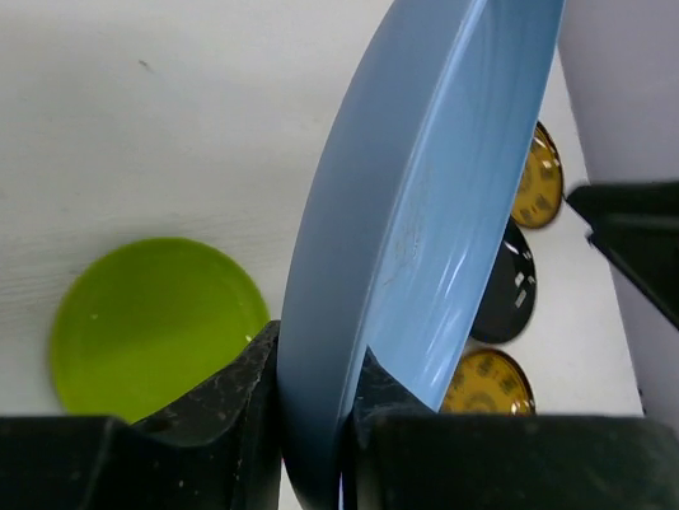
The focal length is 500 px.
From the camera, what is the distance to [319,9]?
48.2 centimetres

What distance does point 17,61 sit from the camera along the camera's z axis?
328mm

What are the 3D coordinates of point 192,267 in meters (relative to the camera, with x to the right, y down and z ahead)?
(-0.106, 0.009, 0.360)

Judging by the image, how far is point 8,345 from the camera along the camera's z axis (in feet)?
0.98

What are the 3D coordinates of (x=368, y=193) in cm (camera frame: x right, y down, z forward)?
(0.5, -1.0, 8.2)

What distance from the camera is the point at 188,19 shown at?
404 millimetres

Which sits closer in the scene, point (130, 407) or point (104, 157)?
point (130, 407)

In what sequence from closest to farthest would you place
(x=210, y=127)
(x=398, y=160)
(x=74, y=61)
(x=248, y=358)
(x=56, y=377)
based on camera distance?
(x=398, y=160), (x=248, y=358), (x=56, y=377), (x=74, y=61), (x=210, y=127)

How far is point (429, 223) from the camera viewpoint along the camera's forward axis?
209 millimetres

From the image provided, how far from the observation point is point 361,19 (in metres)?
0.51

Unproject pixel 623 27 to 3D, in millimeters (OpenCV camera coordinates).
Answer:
(391, -313, 702)

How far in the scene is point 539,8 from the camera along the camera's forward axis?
0.18 meters

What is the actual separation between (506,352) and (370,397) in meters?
0.51

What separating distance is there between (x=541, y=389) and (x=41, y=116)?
0.56 m

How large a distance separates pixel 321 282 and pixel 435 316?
148 mm

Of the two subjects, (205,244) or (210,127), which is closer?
(205,244)

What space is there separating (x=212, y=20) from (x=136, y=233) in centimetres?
19.2

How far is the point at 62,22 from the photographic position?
0.35 m

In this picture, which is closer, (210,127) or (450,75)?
(450,75)

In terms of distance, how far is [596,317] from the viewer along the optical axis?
671 millimetres

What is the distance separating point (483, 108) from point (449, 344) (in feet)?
0.34

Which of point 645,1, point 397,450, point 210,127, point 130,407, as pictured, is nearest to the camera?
point 397,450

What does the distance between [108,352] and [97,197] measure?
10.7cm
